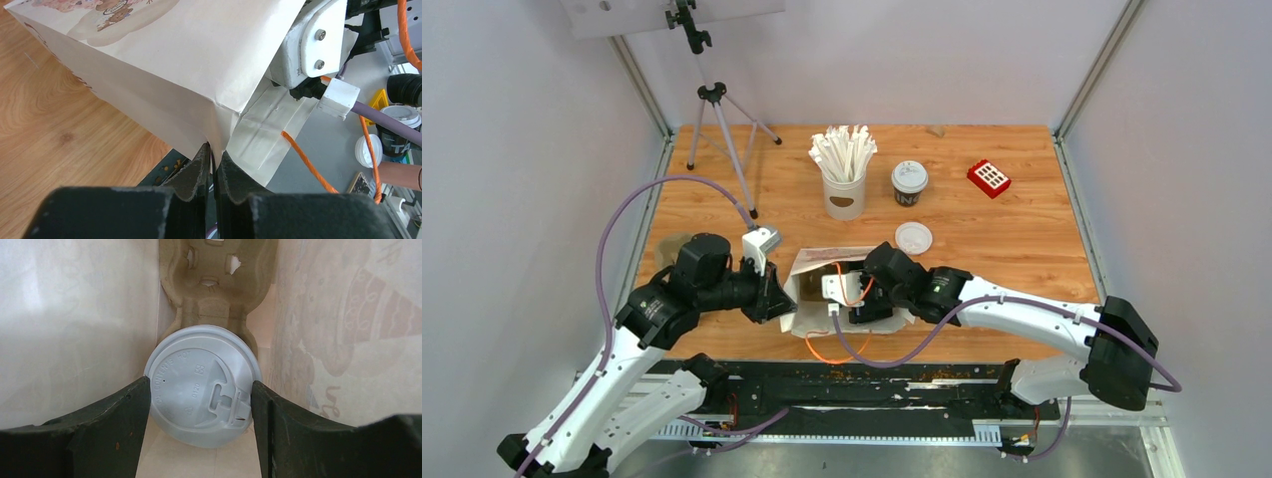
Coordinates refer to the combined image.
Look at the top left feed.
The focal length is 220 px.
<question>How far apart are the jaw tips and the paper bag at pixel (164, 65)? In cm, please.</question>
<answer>It measures 6.8 centimeters.</answer>
